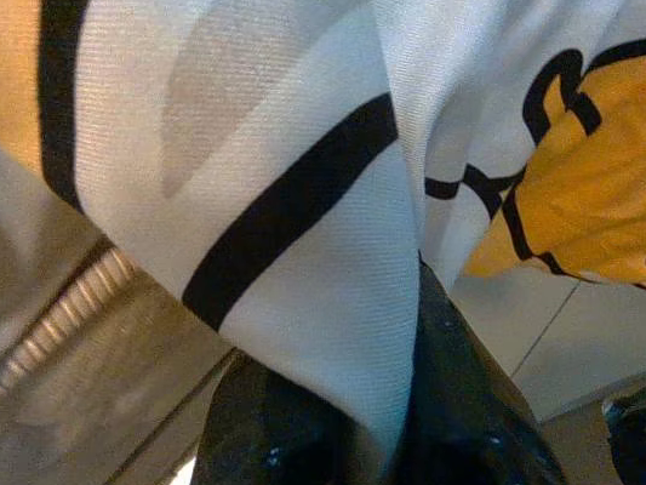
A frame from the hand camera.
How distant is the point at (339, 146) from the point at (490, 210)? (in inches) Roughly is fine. 5 inches.
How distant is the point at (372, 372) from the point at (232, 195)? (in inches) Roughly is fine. 1 inch.
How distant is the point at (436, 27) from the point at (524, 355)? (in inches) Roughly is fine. 27 inches.
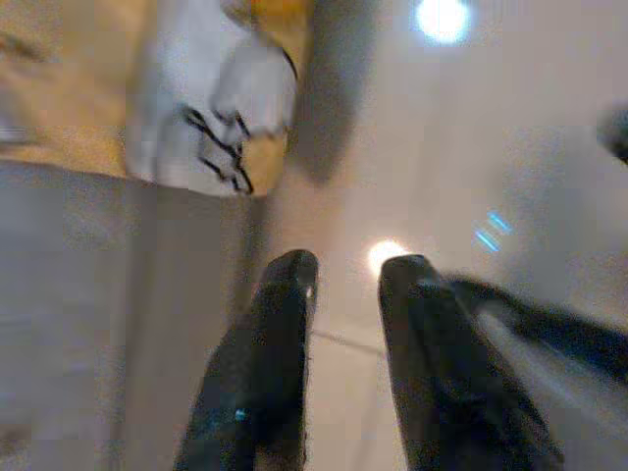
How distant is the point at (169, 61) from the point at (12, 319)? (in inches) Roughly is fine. 10 inches.
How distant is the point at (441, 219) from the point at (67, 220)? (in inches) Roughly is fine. 19 inches.
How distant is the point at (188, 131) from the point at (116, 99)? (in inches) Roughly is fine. 2 inches.
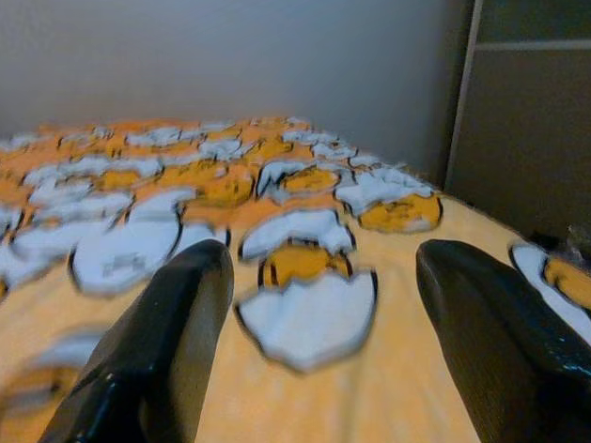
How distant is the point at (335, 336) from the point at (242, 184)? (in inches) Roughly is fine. 15 inches.
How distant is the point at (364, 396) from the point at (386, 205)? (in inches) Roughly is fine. 13 inches.
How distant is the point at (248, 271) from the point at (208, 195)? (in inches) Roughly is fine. 9 inches.
